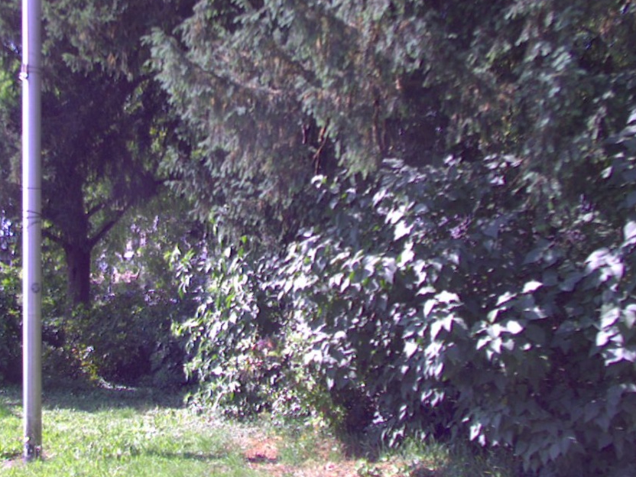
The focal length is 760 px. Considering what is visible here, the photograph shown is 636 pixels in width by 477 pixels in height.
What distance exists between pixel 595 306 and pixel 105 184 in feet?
27.3

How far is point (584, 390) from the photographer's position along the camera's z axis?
429 centimetres

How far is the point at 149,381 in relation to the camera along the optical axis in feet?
36.0

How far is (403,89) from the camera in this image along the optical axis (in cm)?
442

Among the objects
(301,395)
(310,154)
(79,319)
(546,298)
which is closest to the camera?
(546,298)

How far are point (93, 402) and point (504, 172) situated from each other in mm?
6487

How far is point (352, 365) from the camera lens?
4.79 metres

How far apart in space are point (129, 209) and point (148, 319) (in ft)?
6.52

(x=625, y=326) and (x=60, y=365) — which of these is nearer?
(x=625, y=326)

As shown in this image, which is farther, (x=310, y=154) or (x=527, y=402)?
(x=310, y=154)

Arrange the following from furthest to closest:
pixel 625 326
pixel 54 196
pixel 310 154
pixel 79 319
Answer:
pixel 79 319, pixel 54 196, pixel 310 154, pixel 625 326

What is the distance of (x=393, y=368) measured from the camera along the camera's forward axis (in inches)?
215

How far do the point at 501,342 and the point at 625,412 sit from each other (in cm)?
69

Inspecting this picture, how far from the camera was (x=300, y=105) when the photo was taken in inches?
199

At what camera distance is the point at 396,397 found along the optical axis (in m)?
5.51

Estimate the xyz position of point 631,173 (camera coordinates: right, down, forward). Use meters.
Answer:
(1.64, -0.32, 4.44)

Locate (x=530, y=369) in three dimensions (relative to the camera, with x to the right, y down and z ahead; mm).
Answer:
(1063, 654, 4084)

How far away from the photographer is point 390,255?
515 centimetres

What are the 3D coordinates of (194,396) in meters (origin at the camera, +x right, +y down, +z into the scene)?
(-1.57, 1.95, 9.48)

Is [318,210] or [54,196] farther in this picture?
[54,196]

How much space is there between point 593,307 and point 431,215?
1.06 m

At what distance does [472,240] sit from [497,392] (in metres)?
0.85

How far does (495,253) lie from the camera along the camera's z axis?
14.6ft
